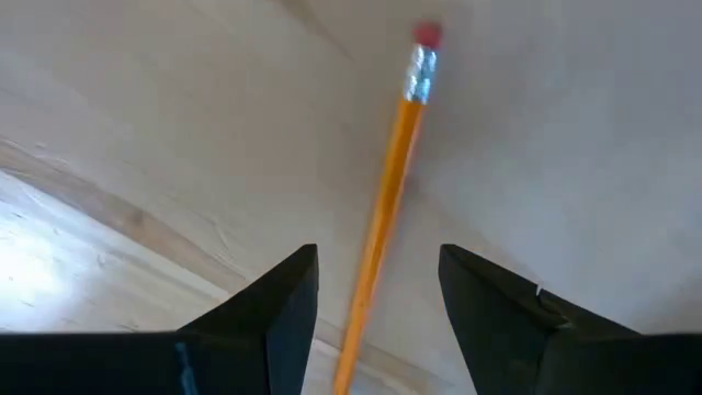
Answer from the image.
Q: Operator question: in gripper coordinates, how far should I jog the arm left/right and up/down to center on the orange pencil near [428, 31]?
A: right 0.5 inches and up 2.6 inches
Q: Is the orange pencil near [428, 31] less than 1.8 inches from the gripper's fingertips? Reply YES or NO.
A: NO
